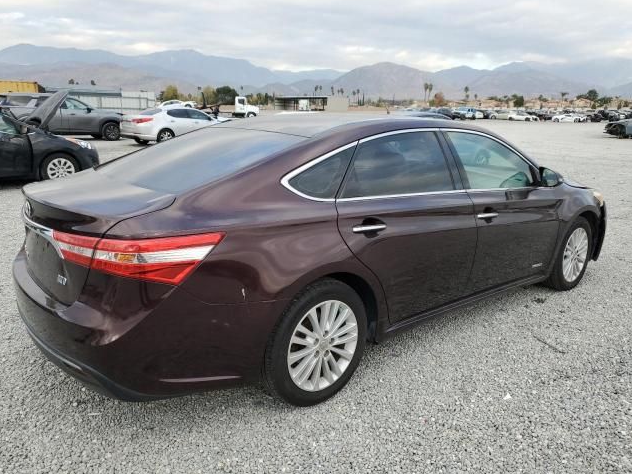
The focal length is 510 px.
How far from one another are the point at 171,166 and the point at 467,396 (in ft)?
7.30

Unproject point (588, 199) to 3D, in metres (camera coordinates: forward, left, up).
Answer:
(4.66, -2.49, 0.34)

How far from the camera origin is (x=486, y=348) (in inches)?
143

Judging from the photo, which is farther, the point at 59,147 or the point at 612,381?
the point at 59,147

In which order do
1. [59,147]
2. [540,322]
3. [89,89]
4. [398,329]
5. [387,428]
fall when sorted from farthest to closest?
[89,89] > [59,147] > [540,322] > [398,329] > [387,428]

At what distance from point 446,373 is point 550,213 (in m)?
1.81

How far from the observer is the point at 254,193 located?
2.56 metres

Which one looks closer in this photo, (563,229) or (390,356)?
(390,356)

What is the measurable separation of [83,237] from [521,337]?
3.08 metres

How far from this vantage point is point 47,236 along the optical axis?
2.51 m

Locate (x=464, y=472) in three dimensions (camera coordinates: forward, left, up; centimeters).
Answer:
(240, -70, -111)

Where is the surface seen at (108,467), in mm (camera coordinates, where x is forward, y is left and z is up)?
(2373, 966, -1073)

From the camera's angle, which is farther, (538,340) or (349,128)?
(538,340)

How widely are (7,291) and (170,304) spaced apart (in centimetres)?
286

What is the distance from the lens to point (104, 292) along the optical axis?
226cm

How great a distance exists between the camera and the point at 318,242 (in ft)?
8.75

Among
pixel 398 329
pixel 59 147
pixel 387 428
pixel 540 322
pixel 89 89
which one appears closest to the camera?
pixel 387 428

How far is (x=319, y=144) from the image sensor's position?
9.55 ft

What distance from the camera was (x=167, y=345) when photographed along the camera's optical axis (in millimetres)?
2319

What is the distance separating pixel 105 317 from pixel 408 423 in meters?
1.65

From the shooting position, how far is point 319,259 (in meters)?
2.64

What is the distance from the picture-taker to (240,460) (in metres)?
2.44

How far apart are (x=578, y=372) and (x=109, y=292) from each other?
9.53ft
